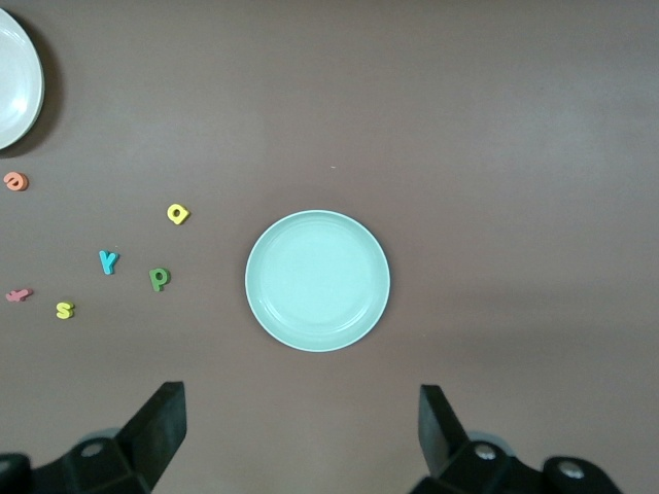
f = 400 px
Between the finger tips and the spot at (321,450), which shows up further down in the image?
the spot at (321,450)
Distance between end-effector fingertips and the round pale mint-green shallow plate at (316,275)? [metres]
roughly 0.404m
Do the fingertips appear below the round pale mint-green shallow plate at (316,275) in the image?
yes
